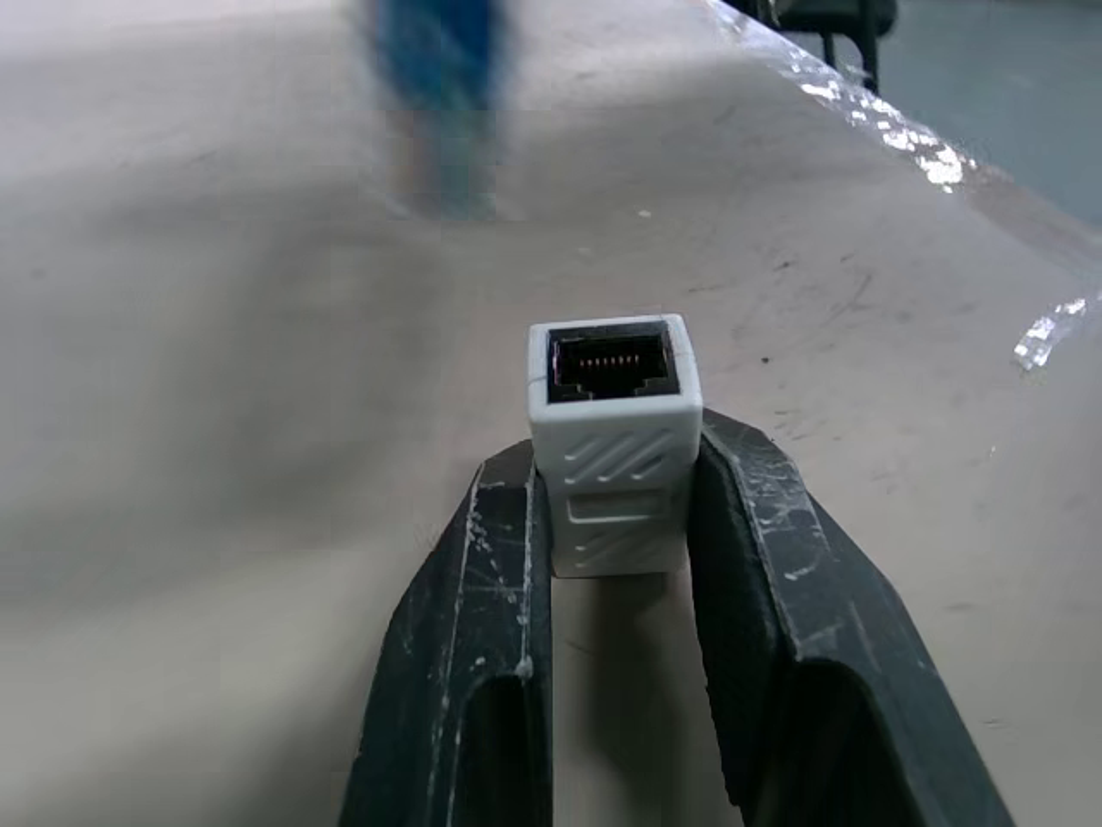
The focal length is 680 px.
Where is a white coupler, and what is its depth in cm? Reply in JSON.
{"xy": [615, 440], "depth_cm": 8.0}
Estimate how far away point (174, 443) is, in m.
0.114
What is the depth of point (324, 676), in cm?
8.8
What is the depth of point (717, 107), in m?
0.206
